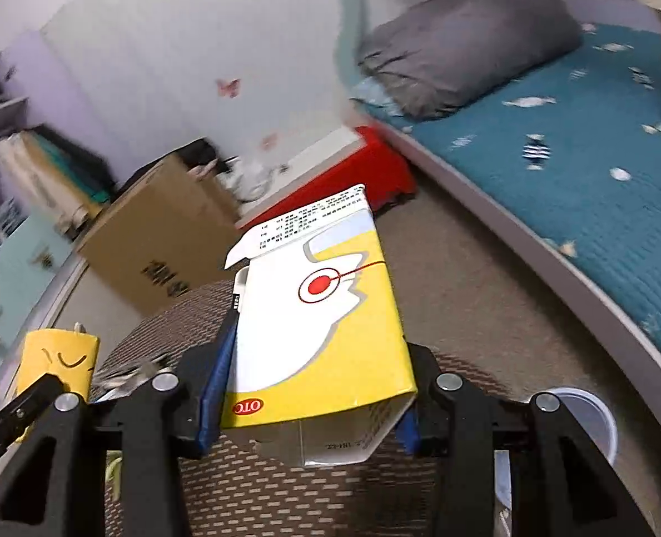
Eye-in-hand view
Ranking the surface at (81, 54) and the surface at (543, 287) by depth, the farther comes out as the surface at (81, 54).
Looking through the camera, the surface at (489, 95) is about 1004 mm away.
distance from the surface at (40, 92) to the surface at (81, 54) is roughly 297 mm
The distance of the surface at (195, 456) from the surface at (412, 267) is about 1298 mm.
